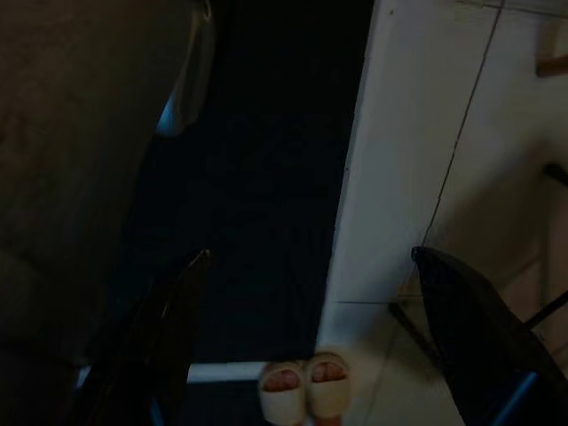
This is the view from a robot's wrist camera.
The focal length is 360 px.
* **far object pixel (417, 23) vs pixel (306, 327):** pixel (306, 327)
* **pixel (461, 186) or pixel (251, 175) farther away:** pixel (461, 186)
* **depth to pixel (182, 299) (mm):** 83
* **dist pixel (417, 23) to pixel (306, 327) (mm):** 521
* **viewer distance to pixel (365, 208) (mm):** 594
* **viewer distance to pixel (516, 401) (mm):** 68
